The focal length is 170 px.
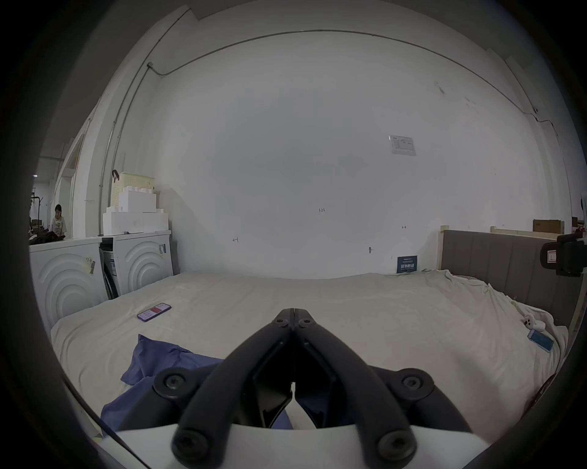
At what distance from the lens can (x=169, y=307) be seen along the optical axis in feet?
2.012

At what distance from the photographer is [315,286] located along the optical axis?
98.9 centimetres

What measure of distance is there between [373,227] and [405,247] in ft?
0.993

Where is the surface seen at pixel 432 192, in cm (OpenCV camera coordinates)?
(108.5, -33.2, 105.6)

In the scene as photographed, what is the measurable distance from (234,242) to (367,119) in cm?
141.8

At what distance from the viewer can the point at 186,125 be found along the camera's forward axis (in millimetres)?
1266

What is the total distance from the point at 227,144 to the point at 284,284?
1166 mm

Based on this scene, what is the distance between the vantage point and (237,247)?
50.02 inches

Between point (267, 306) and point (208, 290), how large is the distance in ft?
1.267

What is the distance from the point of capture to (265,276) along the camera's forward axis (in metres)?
1.254

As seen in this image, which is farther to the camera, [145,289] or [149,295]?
[145,289]

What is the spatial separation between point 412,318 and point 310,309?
1.372ft

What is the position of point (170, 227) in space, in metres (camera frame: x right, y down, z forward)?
(-1.158, -0.066, 1.354)

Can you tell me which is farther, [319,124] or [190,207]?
[190,207]

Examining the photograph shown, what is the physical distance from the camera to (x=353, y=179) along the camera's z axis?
1.134 metres

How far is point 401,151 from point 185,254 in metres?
1.990

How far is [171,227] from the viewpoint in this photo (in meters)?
1.351

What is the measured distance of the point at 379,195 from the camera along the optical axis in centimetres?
111.8

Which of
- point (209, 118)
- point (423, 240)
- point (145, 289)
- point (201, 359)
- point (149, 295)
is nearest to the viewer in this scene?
point (201, 359)

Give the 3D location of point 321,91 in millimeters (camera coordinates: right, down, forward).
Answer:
(228, -1188, 1098)

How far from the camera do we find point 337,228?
46.09 inches

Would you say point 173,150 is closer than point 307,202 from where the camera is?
No

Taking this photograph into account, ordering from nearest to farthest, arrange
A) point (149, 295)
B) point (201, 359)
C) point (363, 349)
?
point (201, 359) < point (363, 349) < point (149, 295)
